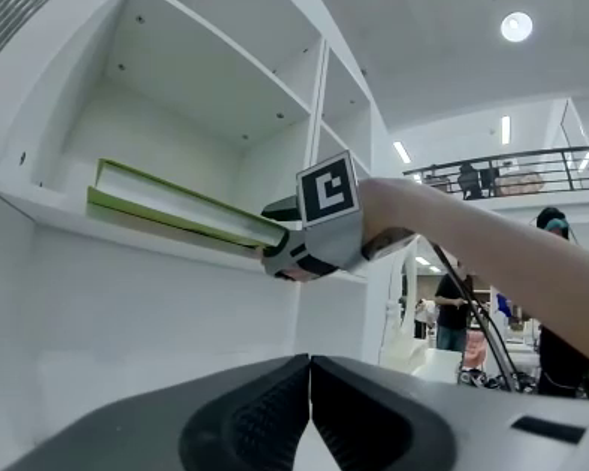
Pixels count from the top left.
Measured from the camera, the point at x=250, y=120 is 48 cm away.
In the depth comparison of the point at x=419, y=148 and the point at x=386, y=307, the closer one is the point at x=386, y=307.
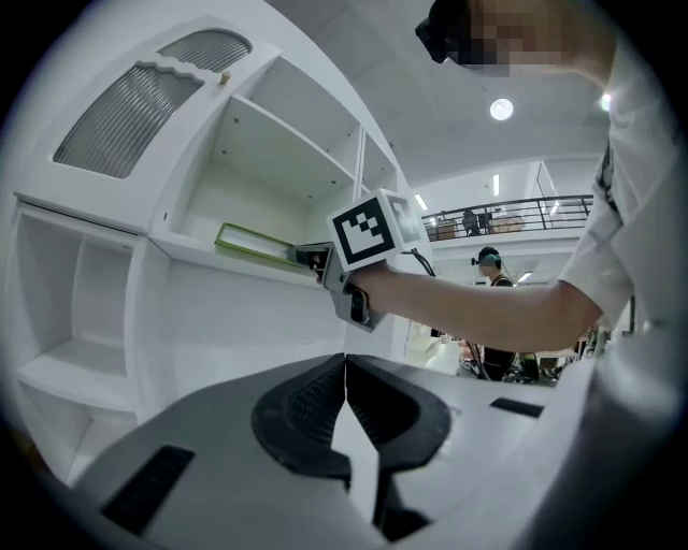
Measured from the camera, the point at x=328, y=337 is 69 cm away.
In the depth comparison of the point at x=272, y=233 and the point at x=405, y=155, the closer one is the point at x=272, y=233.
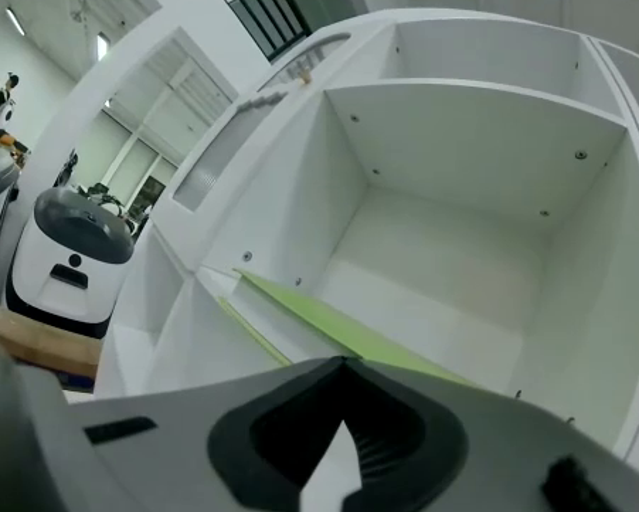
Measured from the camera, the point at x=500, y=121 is 17 cm away.
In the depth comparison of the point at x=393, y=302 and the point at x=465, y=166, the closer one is the point at x=465, y=166.
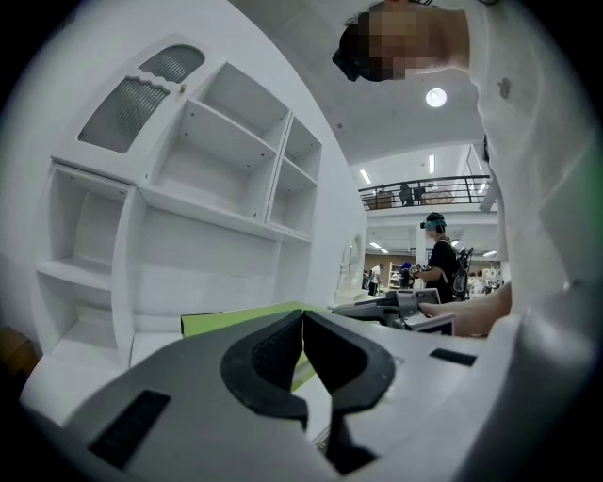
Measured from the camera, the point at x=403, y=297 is 17 cm away.
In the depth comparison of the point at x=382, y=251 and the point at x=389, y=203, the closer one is the point at x=389, y=203.
